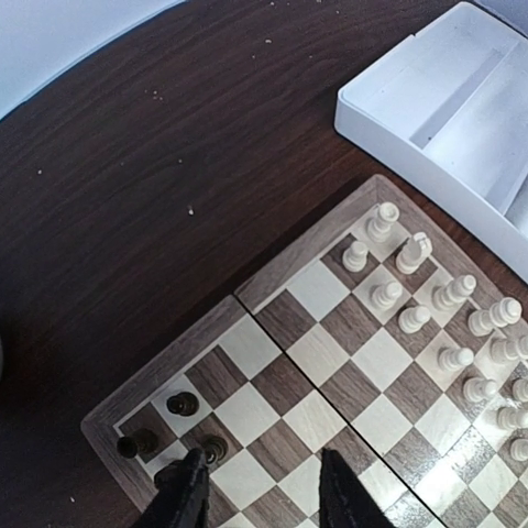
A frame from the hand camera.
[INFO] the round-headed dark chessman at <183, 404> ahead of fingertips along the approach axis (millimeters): 88
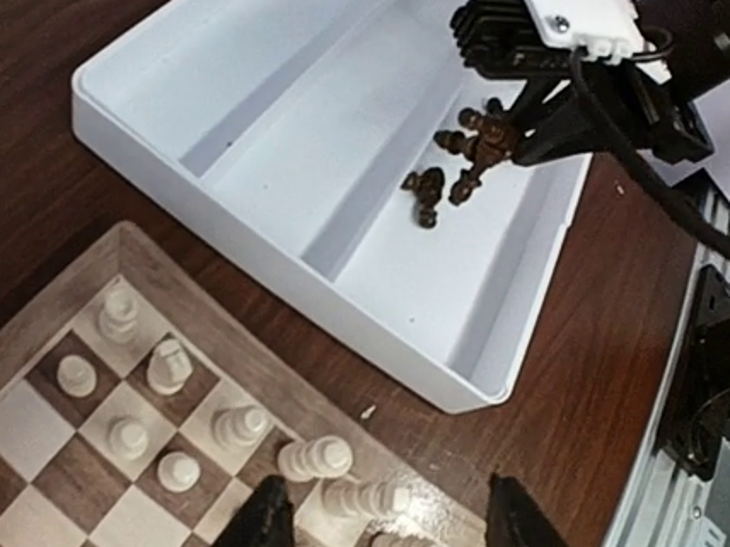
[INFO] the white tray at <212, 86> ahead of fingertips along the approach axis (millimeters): 258
